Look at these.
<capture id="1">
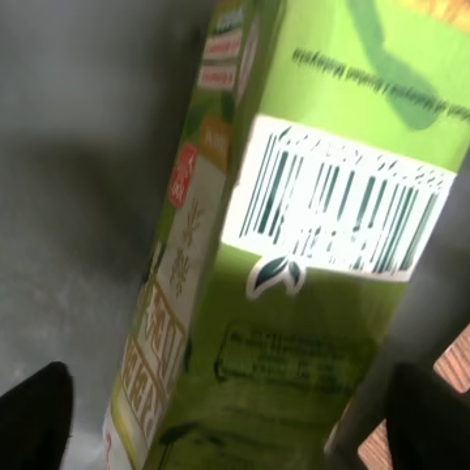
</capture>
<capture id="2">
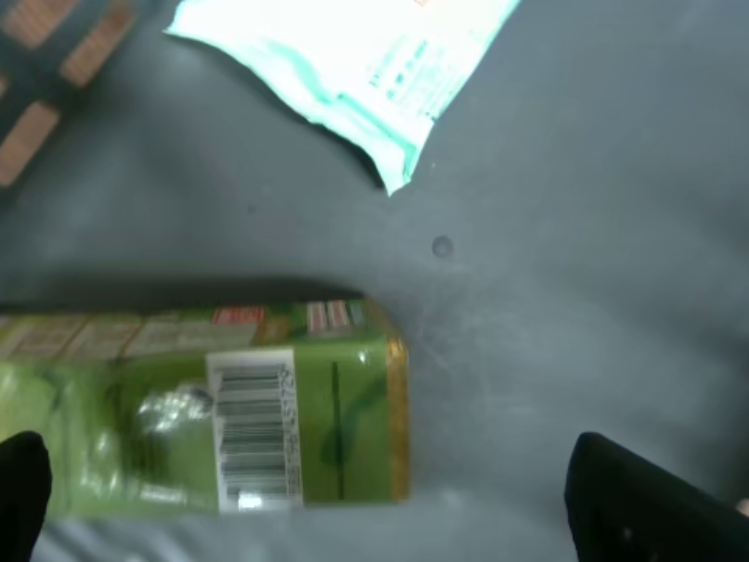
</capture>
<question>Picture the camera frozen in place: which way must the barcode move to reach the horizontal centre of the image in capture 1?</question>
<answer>left</answer>
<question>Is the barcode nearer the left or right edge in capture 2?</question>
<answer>left</answer>
